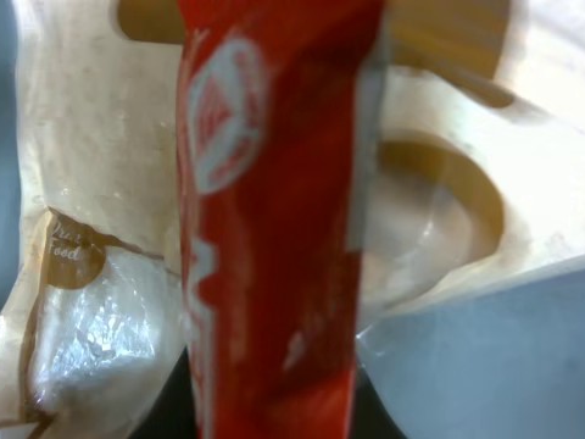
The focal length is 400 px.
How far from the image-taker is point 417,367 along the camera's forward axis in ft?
0.36

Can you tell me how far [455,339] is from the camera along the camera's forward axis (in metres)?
0.11

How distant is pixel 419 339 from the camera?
4.34 inches

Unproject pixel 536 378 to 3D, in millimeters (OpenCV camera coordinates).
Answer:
(64, 42, 109)

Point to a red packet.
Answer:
[271,220]

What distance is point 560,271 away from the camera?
0.346ft

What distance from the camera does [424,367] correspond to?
0.11m

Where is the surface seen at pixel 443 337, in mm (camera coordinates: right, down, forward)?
(40, 32, 110)

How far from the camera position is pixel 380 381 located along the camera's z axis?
11.2 cm

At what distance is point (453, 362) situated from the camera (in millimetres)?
110

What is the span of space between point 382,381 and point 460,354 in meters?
0.02

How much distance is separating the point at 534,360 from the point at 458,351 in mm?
19

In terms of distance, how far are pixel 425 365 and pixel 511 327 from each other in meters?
0.02

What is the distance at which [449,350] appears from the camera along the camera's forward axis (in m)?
0.11
